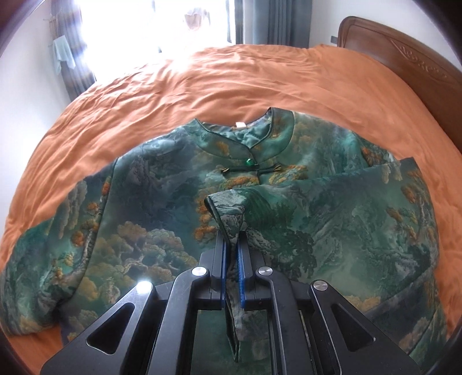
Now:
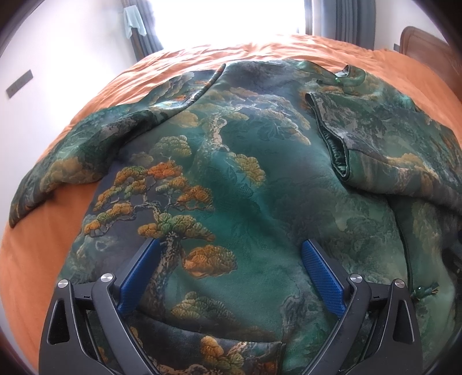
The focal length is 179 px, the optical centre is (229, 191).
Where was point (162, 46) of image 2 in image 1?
[93, 75]
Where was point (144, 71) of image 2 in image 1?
[62, 137]
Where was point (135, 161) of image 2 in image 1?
[75, 327]
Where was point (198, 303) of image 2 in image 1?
out of view
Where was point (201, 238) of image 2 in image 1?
out of view
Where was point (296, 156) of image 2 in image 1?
hidden
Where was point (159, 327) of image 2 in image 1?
on the gripper
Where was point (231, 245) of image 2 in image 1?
out of view
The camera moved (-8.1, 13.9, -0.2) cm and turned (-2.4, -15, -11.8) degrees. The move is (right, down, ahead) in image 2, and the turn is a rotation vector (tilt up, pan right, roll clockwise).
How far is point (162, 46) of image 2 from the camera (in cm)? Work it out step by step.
Same point in image 1: (93, 75)
Lens distortion: too large to triangulate
Depth ≈ 164.0 cm
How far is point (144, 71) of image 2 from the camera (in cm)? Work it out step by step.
Same point in image 1: (62, 137)
Lens distortion: too large to triangulate
Depth ≈ 46.7 cm
